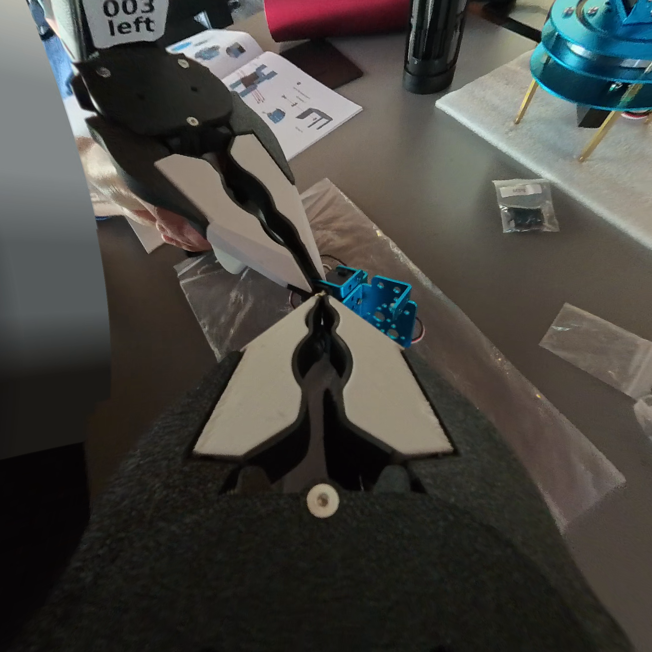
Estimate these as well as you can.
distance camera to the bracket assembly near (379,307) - 16.2 centimeters
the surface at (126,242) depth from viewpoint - 28.6 centimeters
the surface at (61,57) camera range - 226.2 centimeters
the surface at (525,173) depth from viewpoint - 24.3 centimeters
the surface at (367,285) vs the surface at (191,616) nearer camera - the surface at (191,616)
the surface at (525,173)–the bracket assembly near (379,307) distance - 20.7 centimeters
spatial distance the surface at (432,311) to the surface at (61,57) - 377.4 centimeters
